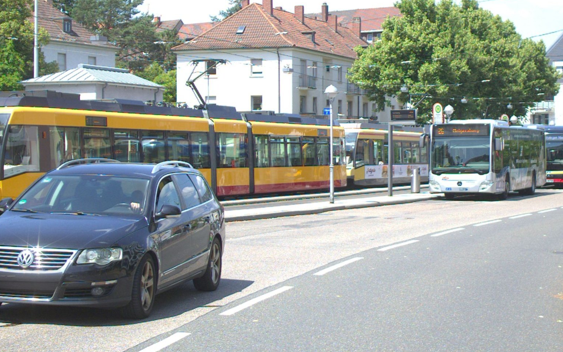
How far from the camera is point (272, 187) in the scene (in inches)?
1898

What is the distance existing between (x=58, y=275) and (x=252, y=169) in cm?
3523

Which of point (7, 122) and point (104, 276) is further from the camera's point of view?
point (7, 122)

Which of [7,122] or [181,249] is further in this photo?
[7,122]

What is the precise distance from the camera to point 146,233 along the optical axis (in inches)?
474

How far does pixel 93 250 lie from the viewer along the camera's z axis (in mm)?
11414

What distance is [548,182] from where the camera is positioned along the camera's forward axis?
55.4m

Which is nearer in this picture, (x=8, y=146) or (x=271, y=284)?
(x=271, y=284)

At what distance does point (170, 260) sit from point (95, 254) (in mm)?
1308

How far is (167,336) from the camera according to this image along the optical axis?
10.8m

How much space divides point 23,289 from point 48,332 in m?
0.53

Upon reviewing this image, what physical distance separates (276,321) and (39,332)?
2.30 metres

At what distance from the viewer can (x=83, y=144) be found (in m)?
39.8

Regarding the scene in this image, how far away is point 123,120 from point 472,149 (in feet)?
57.7

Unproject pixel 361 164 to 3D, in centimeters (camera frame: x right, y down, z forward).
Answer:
(384, -52, 6031)

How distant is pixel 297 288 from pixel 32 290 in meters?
4.21

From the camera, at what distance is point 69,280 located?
11.4 meters

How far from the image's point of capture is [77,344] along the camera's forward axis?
10328 millimetres

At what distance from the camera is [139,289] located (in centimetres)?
1181

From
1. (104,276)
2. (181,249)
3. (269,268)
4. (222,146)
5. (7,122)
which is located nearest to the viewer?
(104,276)

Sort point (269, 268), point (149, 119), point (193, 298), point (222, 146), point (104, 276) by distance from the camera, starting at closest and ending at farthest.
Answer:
point (104, 276) → point (193, 298) → point (269, 268) → point (149, 119) → point (222, 146)

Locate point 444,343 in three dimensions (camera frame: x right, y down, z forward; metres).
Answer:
(1.39, 1.42, 10.70)

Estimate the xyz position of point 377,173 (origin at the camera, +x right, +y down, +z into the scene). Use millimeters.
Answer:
(4665, -105, 60926)
